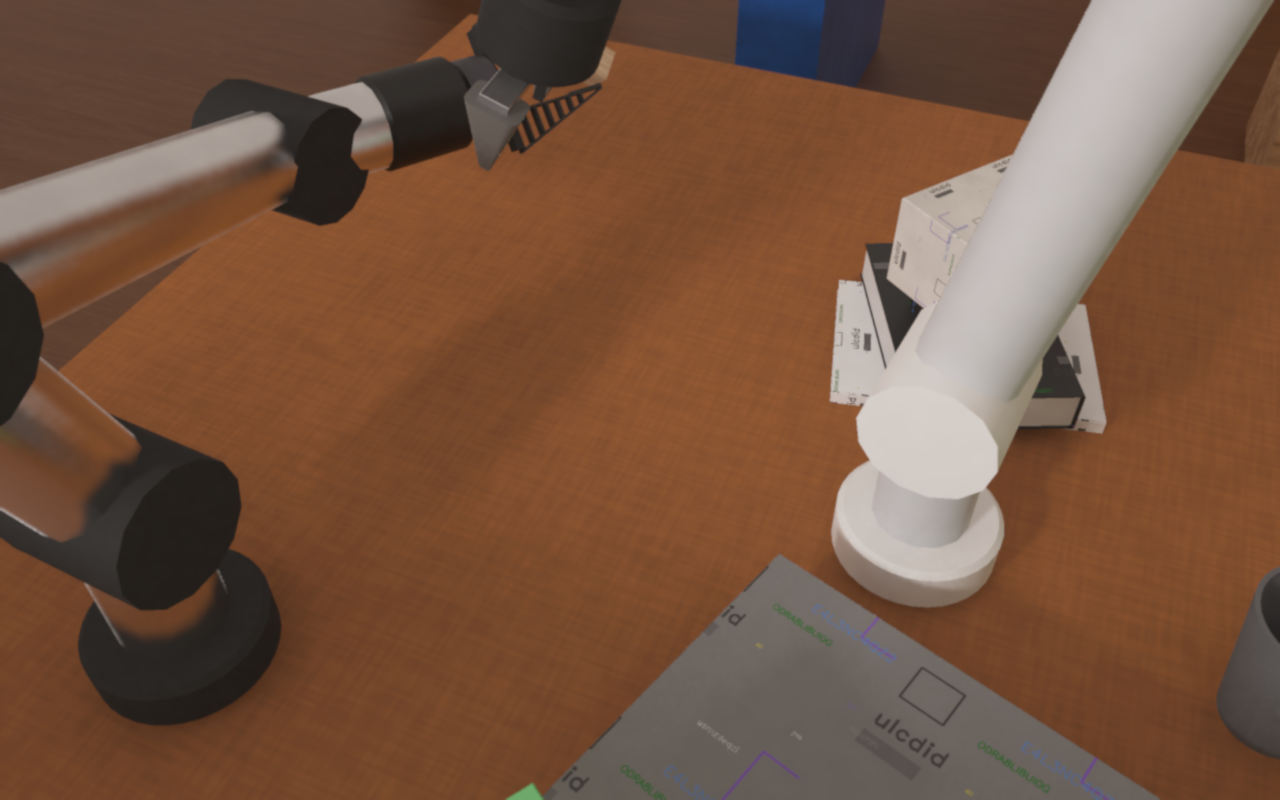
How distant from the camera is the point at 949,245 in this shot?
736 mm

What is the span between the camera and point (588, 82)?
920mm

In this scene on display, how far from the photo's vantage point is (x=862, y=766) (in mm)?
561

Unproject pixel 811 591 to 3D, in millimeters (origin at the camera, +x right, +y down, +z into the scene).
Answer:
(98, 110, 638)

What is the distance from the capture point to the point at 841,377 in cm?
83.2

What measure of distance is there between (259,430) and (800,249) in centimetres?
46.9

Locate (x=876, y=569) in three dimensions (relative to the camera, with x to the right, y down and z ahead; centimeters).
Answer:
(14.6, 10.4, 68.5)

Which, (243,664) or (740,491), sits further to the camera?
(740,491)

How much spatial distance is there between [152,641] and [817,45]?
1.61 metres

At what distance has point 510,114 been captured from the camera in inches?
23.82

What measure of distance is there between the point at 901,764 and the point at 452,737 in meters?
0.25

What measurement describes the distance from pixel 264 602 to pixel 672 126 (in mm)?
649

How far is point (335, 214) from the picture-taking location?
0.79 metres

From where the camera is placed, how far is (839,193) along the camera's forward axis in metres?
1.02

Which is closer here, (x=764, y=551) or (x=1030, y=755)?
(x=1030, y=755)

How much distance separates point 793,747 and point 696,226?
53.6 cm

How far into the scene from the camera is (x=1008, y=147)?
107.9 centimetres

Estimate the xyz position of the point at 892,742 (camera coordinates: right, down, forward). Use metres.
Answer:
(0.130, 0.176, 0.570)

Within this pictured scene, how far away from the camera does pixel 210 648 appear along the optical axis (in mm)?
637

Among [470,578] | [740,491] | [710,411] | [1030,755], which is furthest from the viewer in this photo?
[710,411]

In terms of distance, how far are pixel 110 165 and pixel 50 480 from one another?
172mm

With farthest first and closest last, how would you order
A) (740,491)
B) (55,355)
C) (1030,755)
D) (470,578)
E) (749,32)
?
(749,32) > (55,355) > (740,491) > (470,578) > (1030,755)

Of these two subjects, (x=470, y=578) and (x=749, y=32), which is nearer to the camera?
(x=470, y=578)
